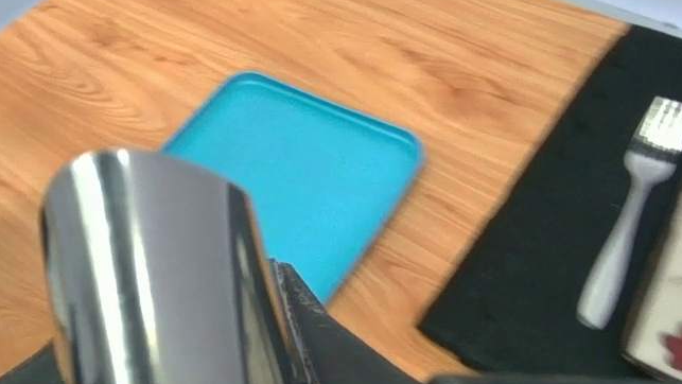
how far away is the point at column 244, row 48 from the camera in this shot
63.7cm

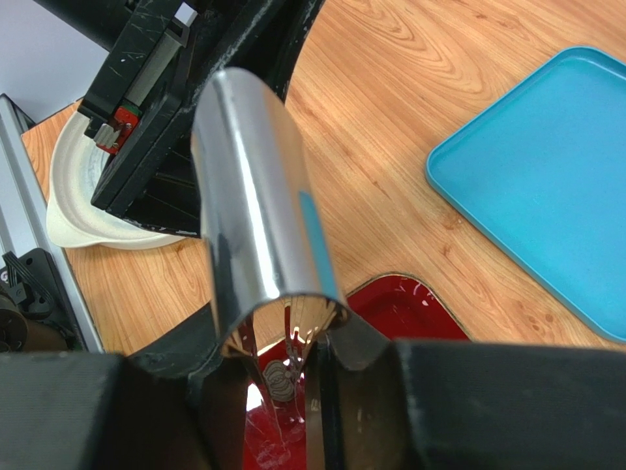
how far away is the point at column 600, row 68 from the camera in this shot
36.6cm

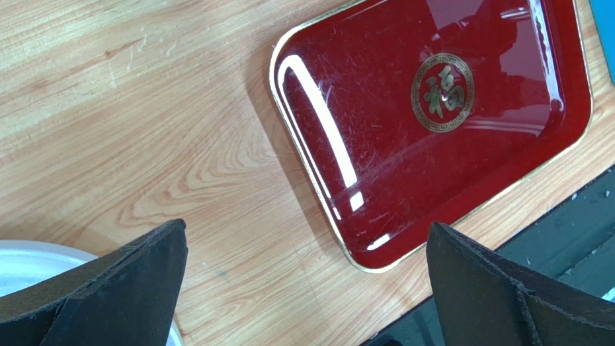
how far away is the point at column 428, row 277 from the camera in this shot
33.1cm

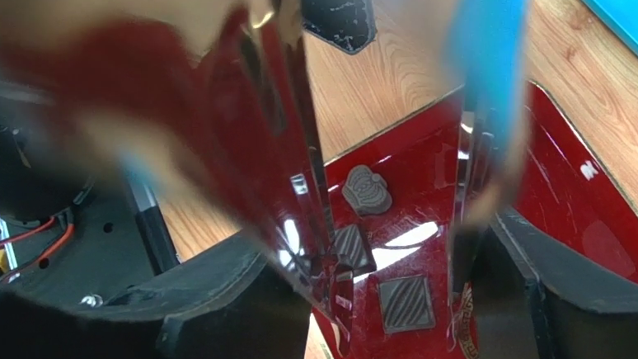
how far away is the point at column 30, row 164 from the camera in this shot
27.7cm

